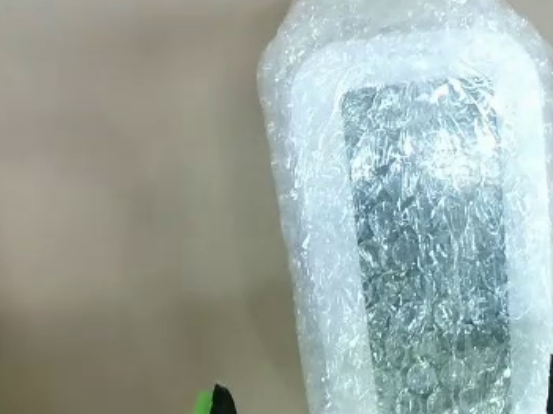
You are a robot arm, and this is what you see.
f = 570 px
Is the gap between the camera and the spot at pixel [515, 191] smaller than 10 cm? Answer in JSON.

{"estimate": false}

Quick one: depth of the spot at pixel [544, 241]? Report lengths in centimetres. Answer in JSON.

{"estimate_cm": 14.7}

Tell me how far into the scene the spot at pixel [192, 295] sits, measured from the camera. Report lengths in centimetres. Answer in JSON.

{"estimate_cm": 21.1}

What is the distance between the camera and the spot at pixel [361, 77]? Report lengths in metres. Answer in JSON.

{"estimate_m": 0.141}

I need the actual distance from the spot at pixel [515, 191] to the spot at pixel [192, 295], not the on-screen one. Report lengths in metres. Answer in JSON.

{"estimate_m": 0.123}

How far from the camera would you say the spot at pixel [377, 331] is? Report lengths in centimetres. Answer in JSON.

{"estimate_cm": 15.4}

